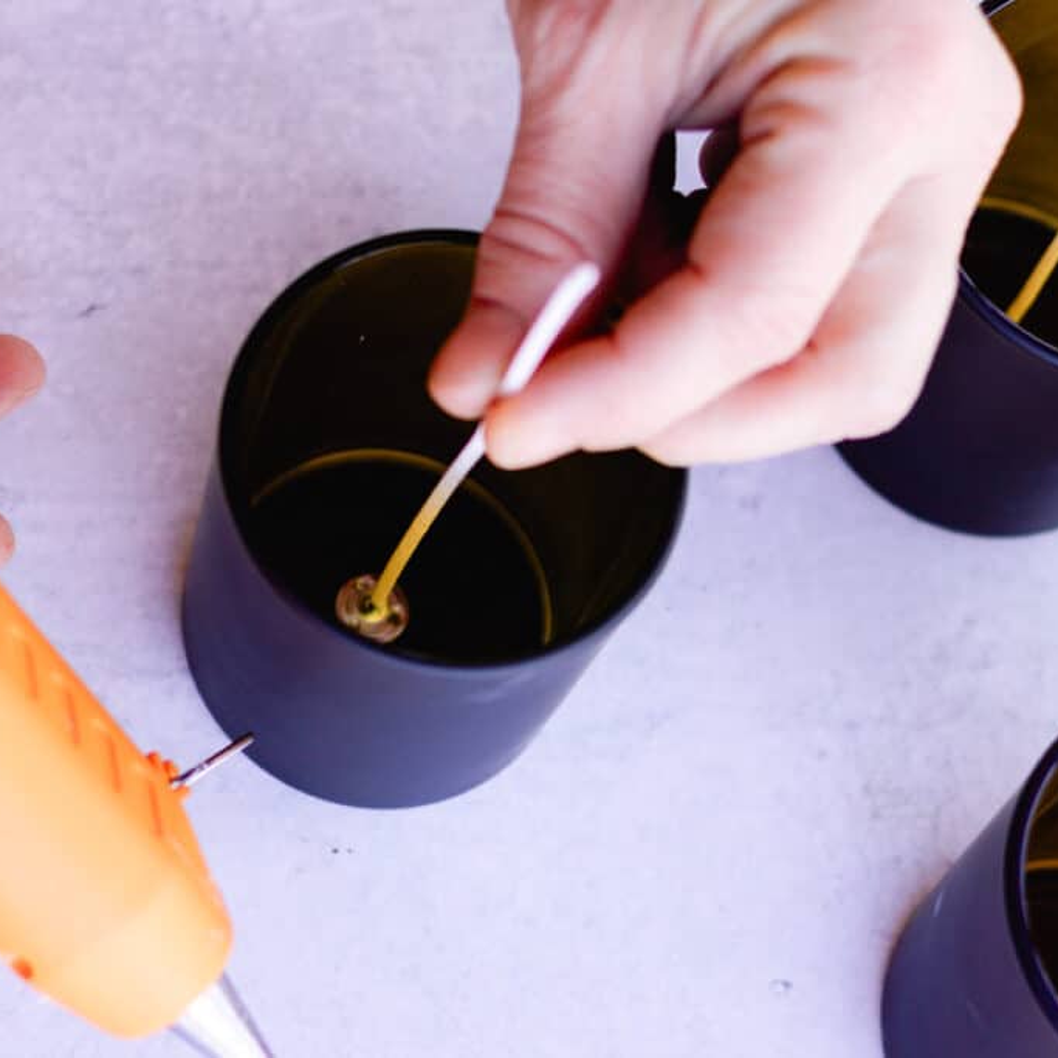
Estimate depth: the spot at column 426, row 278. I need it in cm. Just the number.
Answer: 44.0
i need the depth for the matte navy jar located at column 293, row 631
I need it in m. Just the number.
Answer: 0.406
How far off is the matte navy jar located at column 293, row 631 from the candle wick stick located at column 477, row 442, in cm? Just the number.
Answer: 4.3
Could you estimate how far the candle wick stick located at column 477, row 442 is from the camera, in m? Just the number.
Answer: 0.403
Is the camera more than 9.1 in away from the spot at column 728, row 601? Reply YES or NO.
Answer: YES
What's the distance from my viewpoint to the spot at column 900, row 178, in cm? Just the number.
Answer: 40.7
